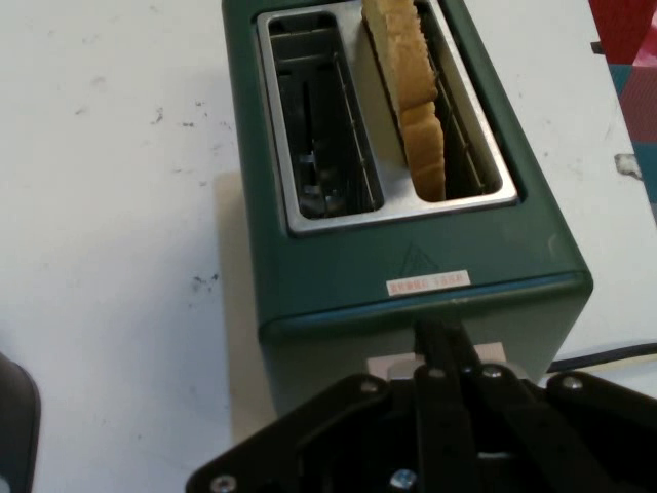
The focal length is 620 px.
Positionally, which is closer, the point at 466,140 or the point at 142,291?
the point at 466,140

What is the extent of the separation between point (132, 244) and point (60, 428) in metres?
0.136

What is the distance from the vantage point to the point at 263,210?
255mm

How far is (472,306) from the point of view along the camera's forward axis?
0.750 feet

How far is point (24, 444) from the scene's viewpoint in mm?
365

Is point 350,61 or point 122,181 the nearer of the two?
point 350,61

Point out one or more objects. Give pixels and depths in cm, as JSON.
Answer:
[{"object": "bread", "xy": [410, 92], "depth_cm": 24.2}]

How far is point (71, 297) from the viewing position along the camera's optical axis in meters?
0.435

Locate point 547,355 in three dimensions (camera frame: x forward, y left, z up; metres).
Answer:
(0.277, -0.097, -0.049)

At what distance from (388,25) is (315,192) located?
0.482ft

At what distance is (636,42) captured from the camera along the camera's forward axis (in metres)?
0.855

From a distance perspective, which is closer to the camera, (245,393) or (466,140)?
(466,140)

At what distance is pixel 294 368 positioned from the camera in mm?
241

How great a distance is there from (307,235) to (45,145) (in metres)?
0.360

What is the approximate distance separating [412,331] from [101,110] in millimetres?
408

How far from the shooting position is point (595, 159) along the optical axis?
47.7cm

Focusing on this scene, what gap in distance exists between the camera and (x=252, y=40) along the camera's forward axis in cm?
31.8

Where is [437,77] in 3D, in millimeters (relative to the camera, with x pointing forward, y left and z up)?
(314, -55, 85)
